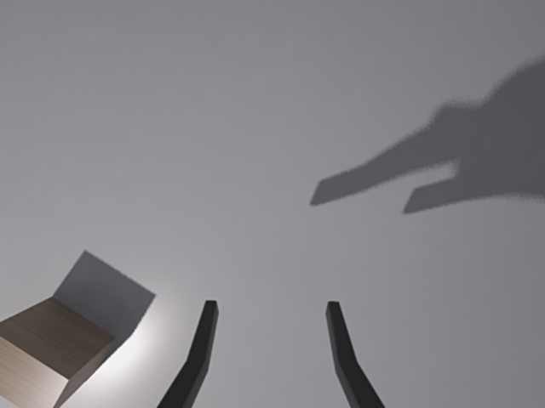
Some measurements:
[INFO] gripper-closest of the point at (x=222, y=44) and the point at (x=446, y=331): the point at (x=446, y=331)
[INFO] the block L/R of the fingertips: left
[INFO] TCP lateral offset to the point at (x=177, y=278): left 62 mm
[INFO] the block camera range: 152 mm
